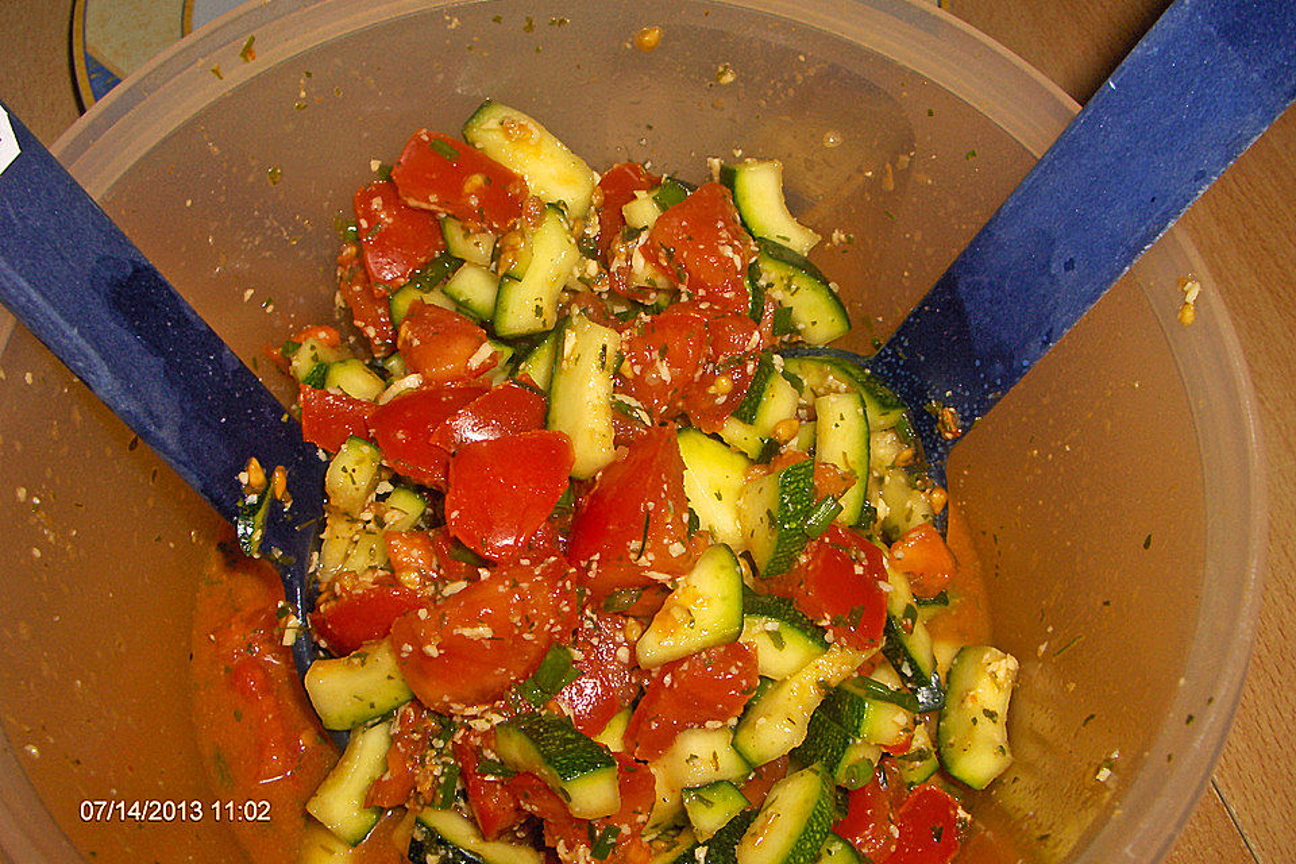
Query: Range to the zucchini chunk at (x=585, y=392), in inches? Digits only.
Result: 9.1
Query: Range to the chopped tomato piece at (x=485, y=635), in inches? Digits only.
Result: 8.5
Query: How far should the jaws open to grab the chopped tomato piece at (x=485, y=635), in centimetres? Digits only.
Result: 2.1
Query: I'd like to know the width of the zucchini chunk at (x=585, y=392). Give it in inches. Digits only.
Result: 0.5
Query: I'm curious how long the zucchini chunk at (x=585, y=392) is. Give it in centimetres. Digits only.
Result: 3.4
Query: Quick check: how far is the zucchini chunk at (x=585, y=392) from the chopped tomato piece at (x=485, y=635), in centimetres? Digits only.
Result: 5.3
